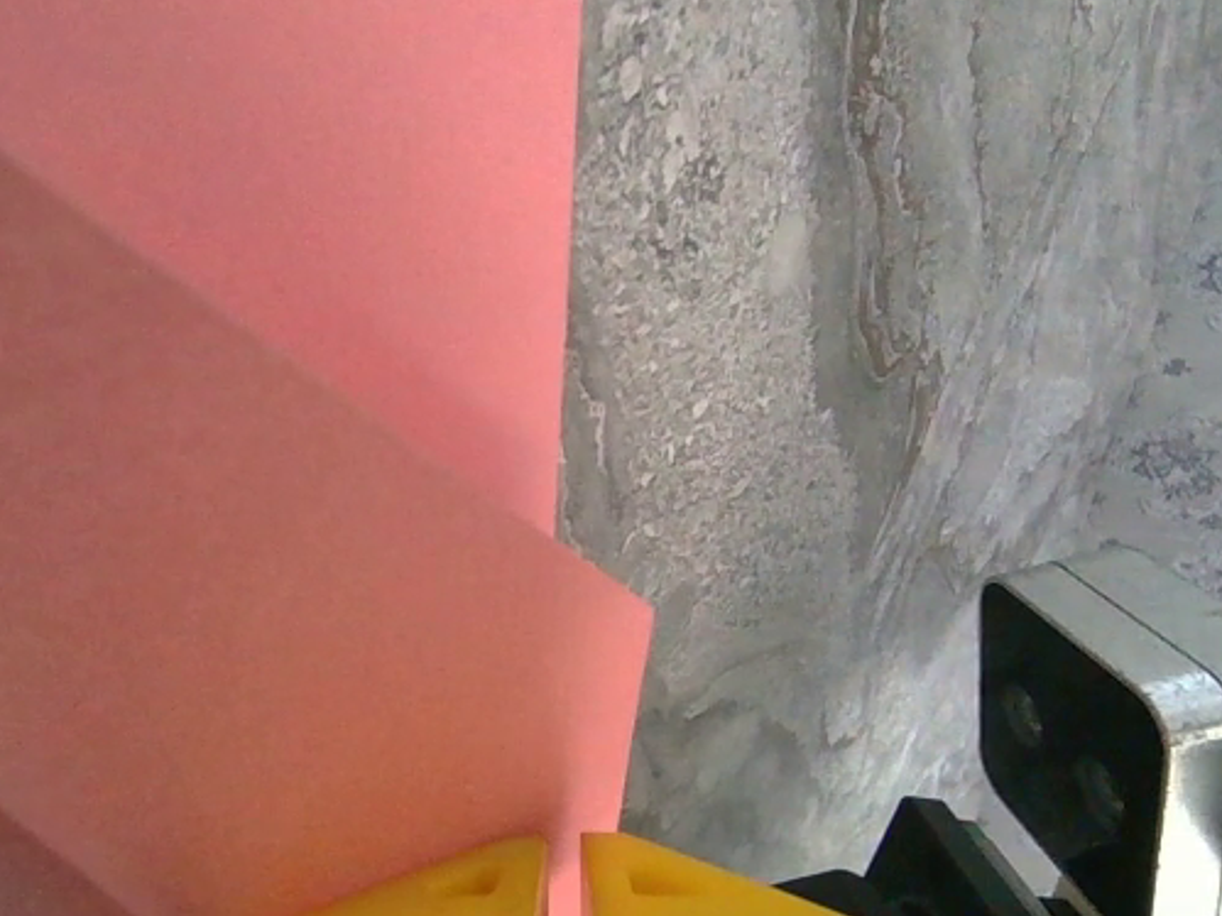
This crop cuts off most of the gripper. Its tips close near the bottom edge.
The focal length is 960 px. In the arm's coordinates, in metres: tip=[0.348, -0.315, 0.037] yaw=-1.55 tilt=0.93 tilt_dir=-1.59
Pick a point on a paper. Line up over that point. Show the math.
Paper: at (167, 476)
Spot straight below the gripper: (406, 797)
Offset right in the image ~ -0.021 m
Offset up in the image ~ 0.046 m
Image right, in the arm's axes = (cos(yaw), sin(yaw)) = (cos(-1.55), sin(-1.55)) = (0.021, -1.000)
Image up, in the arm's axes = (-sin(yaw), cos(yaw)) = (1.000, 0.021)
Move = offset right * image right + offset up * image up = -0.021 * (0.021, -1.000) + 0.046 * (1.000, 0.021) = (0.046, 0.022) m
Goal = tip + move = (0.348, -0.315) + (0.046, 0.022) = (0.394, -0.293) m
Length of the move = sqrt(0.046**2 + 0.022**2) = 0.051 m
Already lined up (within 0.02 m)? 0.051 >= 0.02, so no
